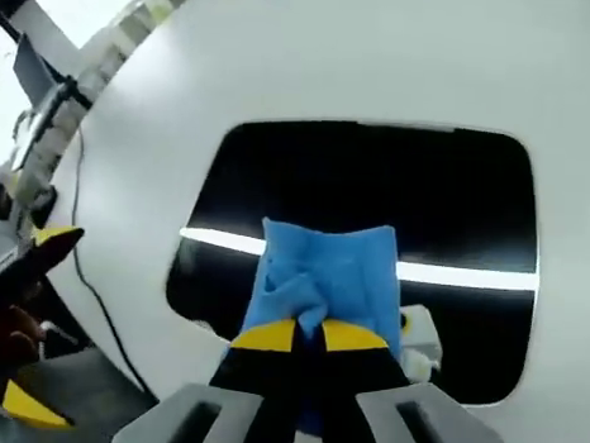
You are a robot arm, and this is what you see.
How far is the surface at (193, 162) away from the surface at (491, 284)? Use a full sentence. The estimated distance from the surface at (491, 284) to the surface at (193, 162) is 9.2 in.
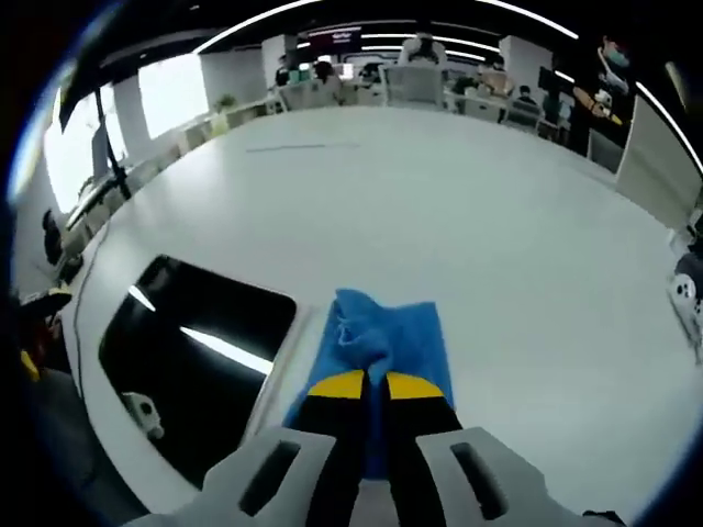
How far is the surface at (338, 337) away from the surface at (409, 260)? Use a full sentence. The estimated distance from the surface at (409, 260) to the surface at (338, 337) is 3.6 in.
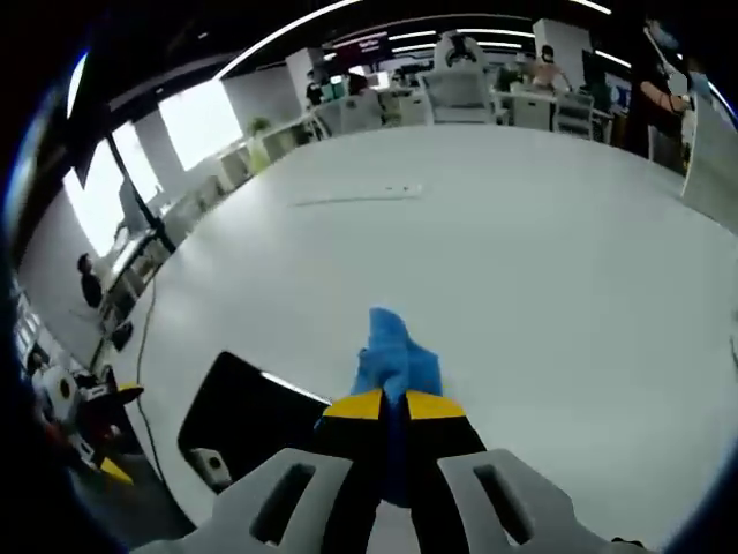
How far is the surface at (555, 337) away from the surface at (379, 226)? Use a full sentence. The estimated distance from the surface at (379, 226) to the surface at (555, 337) is 11.1 in.
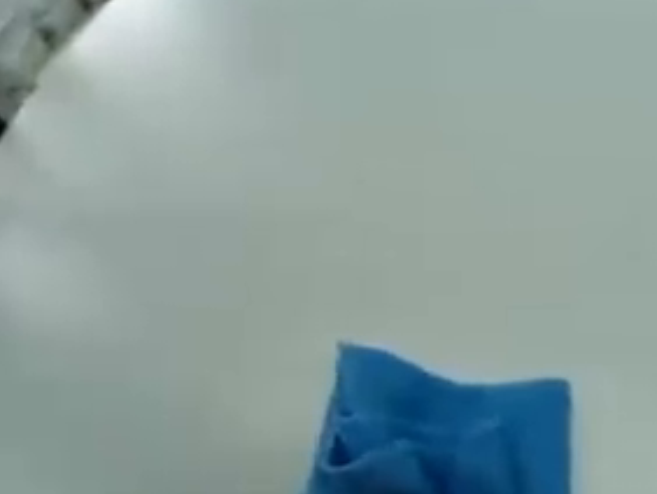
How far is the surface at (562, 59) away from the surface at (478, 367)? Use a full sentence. The estimated distance from the surface at (478, 367) to the surface at (562, 59) is 5.7 in.
